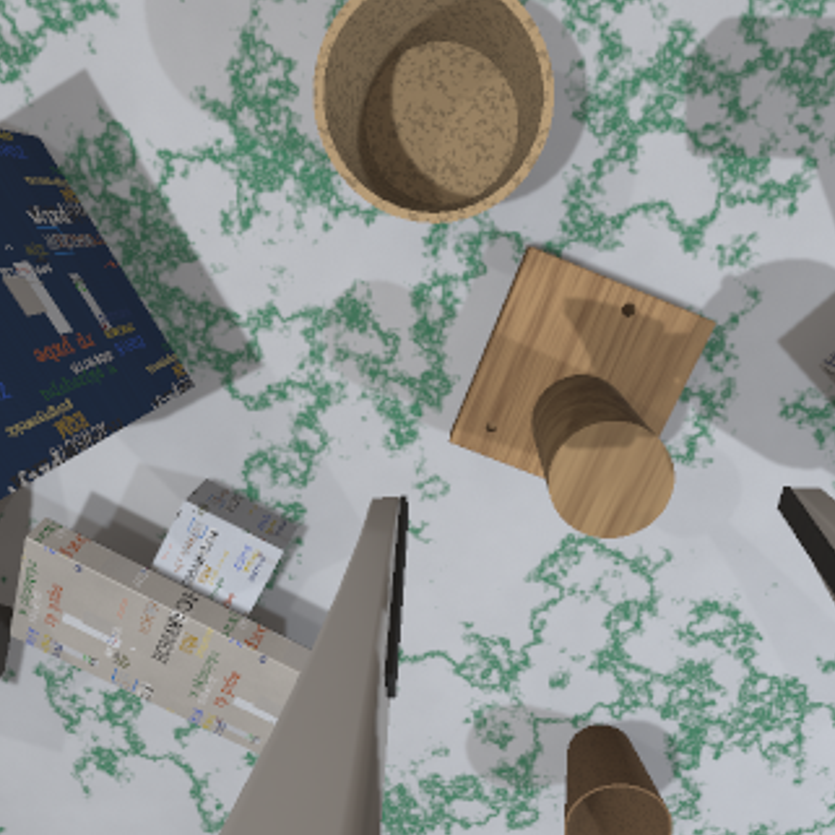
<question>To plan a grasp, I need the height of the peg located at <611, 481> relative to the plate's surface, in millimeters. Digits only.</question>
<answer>67</answer>
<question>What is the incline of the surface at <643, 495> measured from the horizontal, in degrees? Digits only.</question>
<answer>0</answer>
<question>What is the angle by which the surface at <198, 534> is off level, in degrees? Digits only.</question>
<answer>0</answer>
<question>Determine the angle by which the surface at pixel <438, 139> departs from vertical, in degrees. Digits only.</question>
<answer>90</answer>
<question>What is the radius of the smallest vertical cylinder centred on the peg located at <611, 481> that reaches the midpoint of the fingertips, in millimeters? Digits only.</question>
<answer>44</answer>
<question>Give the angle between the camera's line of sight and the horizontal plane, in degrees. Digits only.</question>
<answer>73</answer>
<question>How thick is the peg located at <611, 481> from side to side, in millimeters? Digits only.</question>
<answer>41</answer>
